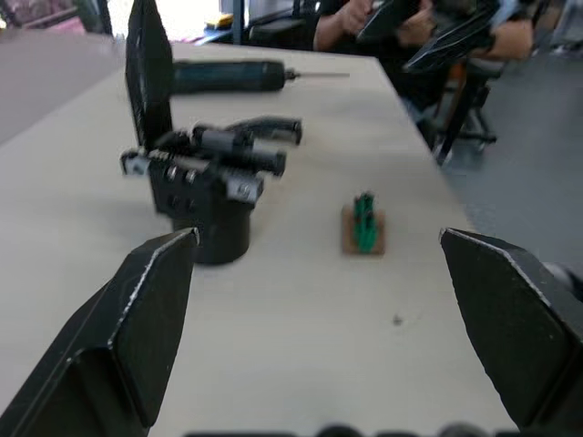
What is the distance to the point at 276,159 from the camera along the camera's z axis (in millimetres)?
198

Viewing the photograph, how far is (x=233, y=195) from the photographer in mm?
185

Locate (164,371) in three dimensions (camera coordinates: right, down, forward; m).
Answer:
(-0.027, 0.033, 0.075)

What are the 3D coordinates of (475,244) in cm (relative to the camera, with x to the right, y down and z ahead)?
(4.3, 0.7, 8.5)

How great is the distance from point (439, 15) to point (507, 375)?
12.29 inches

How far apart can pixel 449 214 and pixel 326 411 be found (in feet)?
0.59

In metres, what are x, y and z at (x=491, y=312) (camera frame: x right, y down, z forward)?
(0.043, 0.022, 0.078)

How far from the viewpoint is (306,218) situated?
10.05 inches

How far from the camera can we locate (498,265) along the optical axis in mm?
76

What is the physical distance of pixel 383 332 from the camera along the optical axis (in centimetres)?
18.2

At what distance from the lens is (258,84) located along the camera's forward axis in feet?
1.46

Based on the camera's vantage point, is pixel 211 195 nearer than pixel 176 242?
No

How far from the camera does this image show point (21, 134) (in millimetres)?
322

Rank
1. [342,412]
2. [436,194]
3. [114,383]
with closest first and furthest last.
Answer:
[114,383], [342,412], [436,194]

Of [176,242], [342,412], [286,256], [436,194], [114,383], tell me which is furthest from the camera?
[436,194]

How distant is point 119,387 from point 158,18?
16.7cm

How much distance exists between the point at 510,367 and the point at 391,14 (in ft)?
1.05

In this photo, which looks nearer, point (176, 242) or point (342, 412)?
point (176, 242)

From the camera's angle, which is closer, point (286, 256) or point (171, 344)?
point (171, 344)

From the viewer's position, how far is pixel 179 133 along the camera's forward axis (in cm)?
20.1

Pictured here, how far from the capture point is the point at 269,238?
234 mm

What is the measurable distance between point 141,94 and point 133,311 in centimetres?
14.3

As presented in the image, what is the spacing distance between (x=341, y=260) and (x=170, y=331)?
155 millimetres
